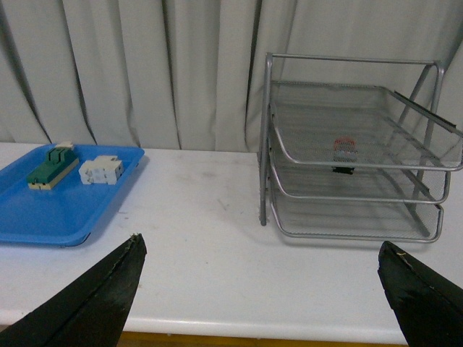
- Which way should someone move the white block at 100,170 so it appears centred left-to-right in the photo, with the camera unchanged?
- Right.
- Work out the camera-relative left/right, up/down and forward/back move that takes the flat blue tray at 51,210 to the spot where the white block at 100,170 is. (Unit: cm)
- Right 6 centimetres, up 7 centimetres and forward 6 centimetres.
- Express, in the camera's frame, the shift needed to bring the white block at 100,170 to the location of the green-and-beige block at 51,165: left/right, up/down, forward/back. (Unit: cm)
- Left 11 centimetres, up 1 centimetre and forward 2 centimetres.
